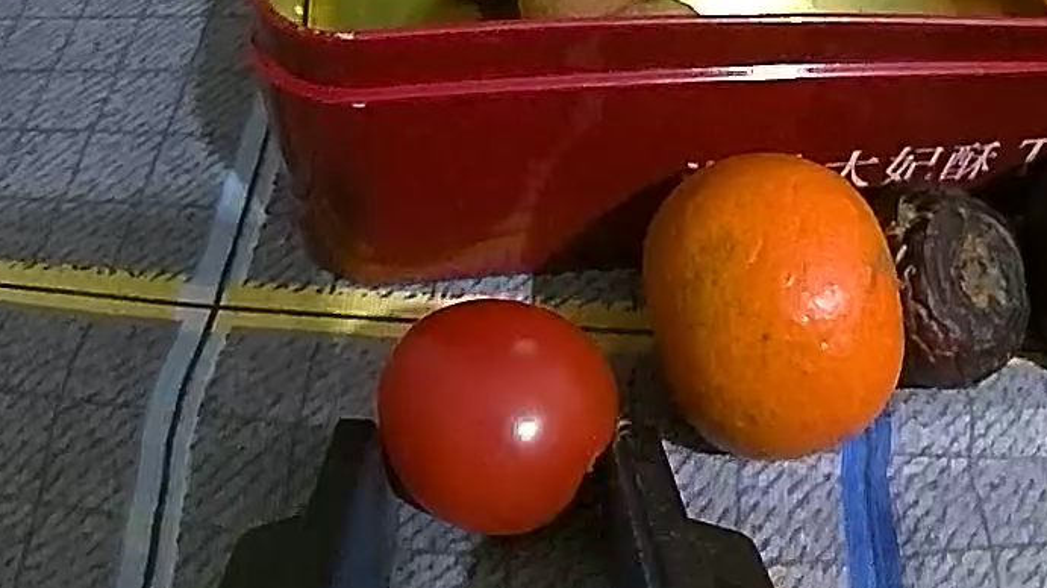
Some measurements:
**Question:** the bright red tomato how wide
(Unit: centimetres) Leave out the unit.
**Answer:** 2.9

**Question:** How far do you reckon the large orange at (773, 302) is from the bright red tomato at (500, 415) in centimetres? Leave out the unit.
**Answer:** 3.5

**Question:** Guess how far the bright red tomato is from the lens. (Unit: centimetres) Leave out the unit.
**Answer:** 10.9

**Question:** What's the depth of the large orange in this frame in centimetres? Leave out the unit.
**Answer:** 10.7

